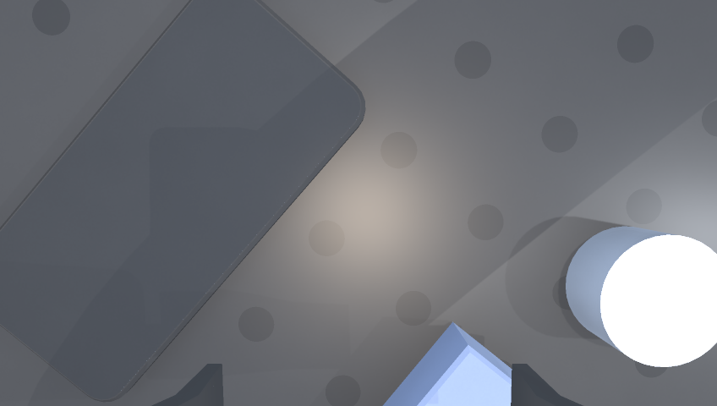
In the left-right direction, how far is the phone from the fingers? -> Left by 0.073 m.
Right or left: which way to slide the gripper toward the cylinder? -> Right.
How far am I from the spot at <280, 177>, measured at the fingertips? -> 0.082 m.
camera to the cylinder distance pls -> 0.144 m.
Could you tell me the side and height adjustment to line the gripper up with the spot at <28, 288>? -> Left by 0.127 m / up by 0.025 m.
